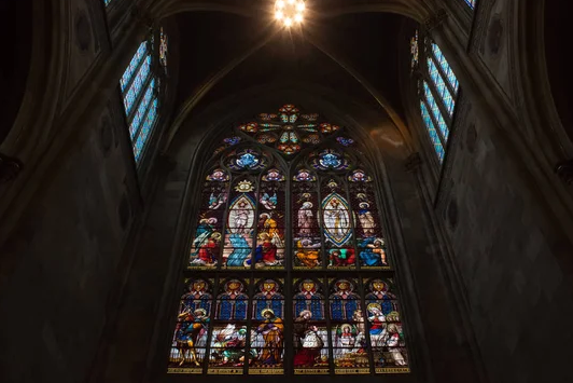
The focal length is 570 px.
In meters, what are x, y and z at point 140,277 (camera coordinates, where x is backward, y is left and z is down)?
(-9.57, 2.43, 1.44)

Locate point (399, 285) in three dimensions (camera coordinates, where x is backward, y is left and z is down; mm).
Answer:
(-9666, -1911, 1592)

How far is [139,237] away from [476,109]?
610 centimetres

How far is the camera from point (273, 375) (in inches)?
323

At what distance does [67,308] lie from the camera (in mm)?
7231

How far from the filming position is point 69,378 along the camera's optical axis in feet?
23.8

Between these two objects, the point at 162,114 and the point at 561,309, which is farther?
the point at 162,114

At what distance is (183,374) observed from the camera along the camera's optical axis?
27.3 feet

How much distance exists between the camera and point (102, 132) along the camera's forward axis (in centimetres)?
857

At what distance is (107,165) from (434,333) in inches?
221

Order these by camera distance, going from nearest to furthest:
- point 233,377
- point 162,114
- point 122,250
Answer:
point 233,377
point 122,250
point 162,114

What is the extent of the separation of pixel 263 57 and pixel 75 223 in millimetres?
8955

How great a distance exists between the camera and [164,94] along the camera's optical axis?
43.5 ft

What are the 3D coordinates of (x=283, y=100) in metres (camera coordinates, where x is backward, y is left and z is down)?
(-15.20, 0.07, -2.40)

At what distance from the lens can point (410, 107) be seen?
13.4 meters

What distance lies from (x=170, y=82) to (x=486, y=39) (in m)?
7.97

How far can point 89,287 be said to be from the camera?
806 centimetres

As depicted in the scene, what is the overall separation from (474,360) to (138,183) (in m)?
6.43

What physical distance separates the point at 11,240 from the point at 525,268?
5601 mm

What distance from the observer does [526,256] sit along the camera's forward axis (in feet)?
21.8

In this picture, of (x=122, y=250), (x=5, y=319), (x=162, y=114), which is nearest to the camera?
(x=5, y=319)

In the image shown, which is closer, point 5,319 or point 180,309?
point 5,319
